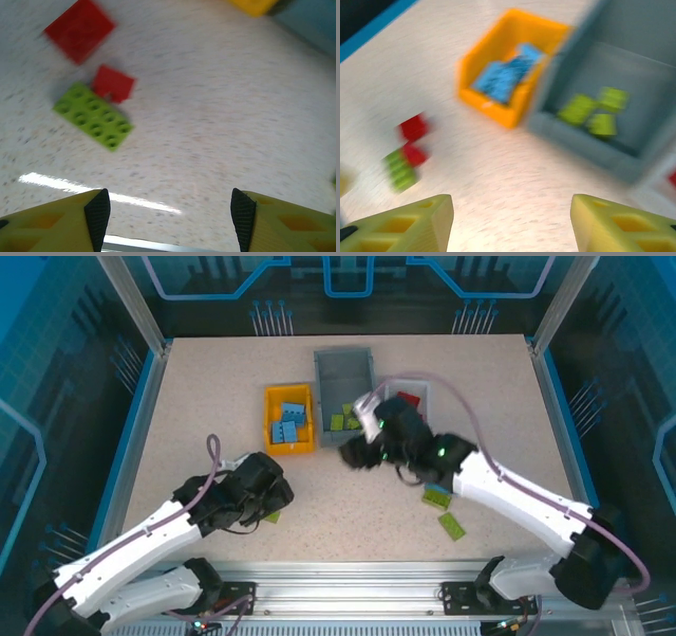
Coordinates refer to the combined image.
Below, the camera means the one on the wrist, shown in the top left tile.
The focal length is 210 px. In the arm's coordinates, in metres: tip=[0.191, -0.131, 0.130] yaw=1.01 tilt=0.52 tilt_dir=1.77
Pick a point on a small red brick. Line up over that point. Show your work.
Small red brick: pixel (113, 83)
Where the gripper would land: (124, 145)
Error right in the image ≈ -0.013 m
Error up in the image ≈ 0.059 m
Image right, in the arm's axes = (cos(yaw), sin(yaw)) = (cos(1.01), sin(1.01)) = (0.532, 0.847)
Image up, in the arm's axes = (-sin(yaw), cos(yaw)) = (-0.847, 0.532)
Move = error right * image right + error up * image up = -0.013 * (0.532, 0.847) + 0.059 * (-0.847, 0.532) = (-0.057, 0.020) m
New position = tip + move = (0.191, -0.131) + (-0.057, 0.020) = (0.134, -0.111) m
Length of the move = sqrt((-0.057)^2 + 0.020^2) = 0.060 m
Lined up to begin with (within 0.02 m)? 0.060 >= 0.02, so no
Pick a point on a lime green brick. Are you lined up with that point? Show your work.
Lime green brick: pixel (93, 117)
Where the gripper would land: (124, 145)
Error right in the image ≈ -0.028 m
Error up in the image ≈ 0.031 m
Image right, in the arm's axes = (cos(yaw), sin(yaw)) = (cos(1.01), sin(1.01)) = (0.532, 0.847)
Image up, in the arm's axes = (-sin(yaw), cos(yaw)) = (-0.847, 0.532)
Move = error right * image right + error up * image up = -0.028 * (0.532, 0.847) + 0.031 * (-0.847, 0.532) = (-0.041, -0.007) m
New position = tip + move = (0.191, -0.131) + (-0.041, -0.007) = (0.150, -0.138) m
Length of the move = sqrt((-0.041)^2 + (-0.007)^2) = 0.042 m
Lined up (within 0.02 m)? 0.042 >= 0.02, so no
